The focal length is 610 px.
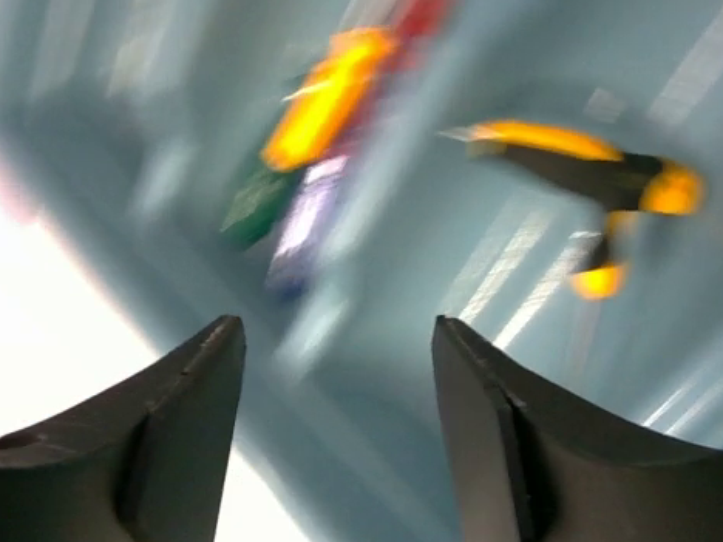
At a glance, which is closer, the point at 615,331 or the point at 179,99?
the point at 615,331

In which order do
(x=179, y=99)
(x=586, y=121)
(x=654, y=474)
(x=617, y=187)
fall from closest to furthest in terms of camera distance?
(x=654, y=474) < (x=617, y=187) < (x=586, y=121) < (x=179, y=99)

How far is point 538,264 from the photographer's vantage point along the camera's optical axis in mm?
277

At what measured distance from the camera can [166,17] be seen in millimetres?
365

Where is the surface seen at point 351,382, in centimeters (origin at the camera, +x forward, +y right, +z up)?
(29.9, -0.5, -5.4)

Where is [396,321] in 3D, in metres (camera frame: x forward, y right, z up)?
(0.298, 0.017, -0.024)

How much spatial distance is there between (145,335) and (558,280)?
193 millimetres

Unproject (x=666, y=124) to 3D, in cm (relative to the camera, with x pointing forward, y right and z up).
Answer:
(24.1, 12.0, 5.8)

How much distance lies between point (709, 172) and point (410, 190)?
11.5cm

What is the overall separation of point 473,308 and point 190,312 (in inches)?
5.37

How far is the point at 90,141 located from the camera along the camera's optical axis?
34.9cm

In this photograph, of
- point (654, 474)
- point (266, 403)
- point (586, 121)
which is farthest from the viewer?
point (266, 403)

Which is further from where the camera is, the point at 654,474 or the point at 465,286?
the point at 465,286

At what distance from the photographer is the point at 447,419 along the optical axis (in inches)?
5.28

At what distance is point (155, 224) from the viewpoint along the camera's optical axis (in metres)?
0.323

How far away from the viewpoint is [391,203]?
0.841 feet

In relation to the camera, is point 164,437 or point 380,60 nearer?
point 164,437

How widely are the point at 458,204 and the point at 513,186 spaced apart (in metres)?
0.025

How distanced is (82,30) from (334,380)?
0.838ft

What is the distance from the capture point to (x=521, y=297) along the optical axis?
0.284 meters

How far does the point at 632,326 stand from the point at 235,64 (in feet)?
0.705

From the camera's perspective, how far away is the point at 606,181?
0.227m

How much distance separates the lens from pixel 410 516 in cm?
26.5
